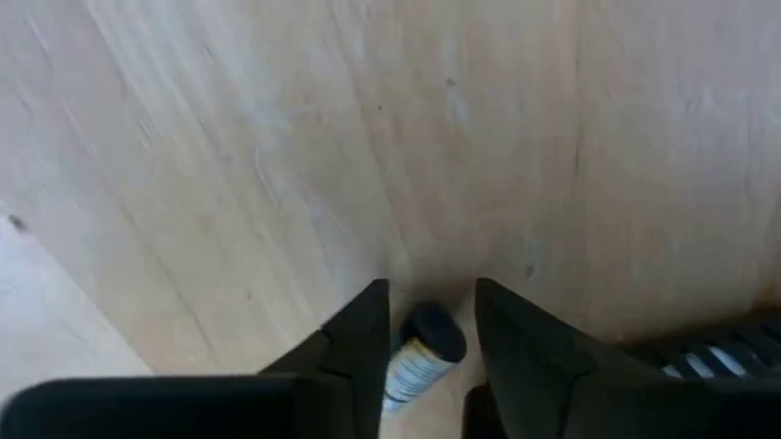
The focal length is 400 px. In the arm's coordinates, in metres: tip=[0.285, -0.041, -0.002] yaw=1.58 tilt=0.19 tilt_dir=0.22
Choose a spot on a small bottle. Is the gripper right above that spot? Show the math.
Small bottle: at (430, 342)
Going straight down, the gripper lands at: (430, 292)
Offset right in the picture ≈ -0.002 m
Offset up in the picture ≈ -0.001 m
Picture right, in the arm's axes = (cos(yaw), sin(yaw)) = (cos(1.58), sin(1.58)) = (-0.009, 1.000)
Picture up, in the arm's axes = (-sin(yaw), cos(yaw)) = (-1.000, -0.009)
Move = offset right × picture right + offset up × picture up = -0.002 × (-0.009, 1.000) + (-0.001) × (-1.000, -0.009) = (0.001, -0.002) m
New position = tip + move = (0.285, -0.041) + (0.001, -0.002) = (0.286, -0.043) m
Length of the move = √(0.001² + (-0.002)²) = 0.002 m
Lined up (within 0.02 m)? 0.002 < 0.02, so yes
